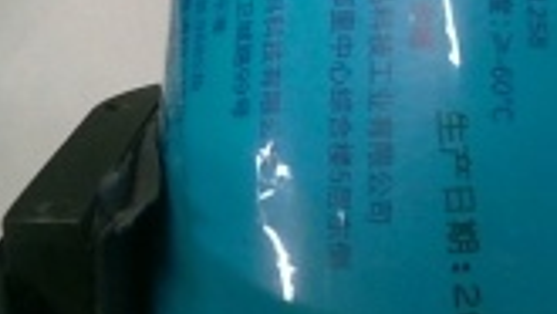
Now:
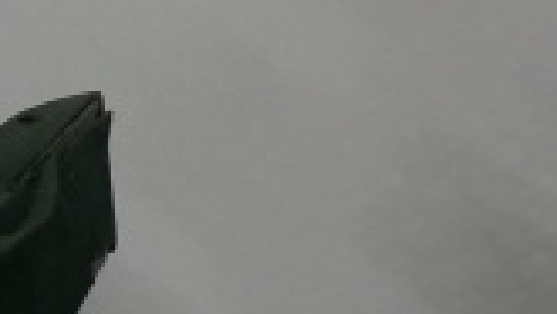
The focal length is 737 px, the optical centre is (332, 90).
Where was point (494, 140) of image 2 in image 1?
out of view
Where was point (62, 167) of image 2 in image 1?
on the gripper
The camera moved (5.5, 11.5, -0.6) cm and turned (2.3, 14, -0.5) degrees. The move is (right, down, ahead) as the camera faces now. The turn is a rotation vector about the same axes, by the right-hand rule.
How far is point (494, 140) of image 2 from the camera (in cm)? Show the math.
Match in image 1: out of view, so can't triangulate
Depth ≈ 14.8 cm
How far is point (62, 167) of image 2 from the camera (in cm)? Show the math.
Match in image 1: it moves with the camera, so can't triangulate
Depth ≈ 8.1 cm
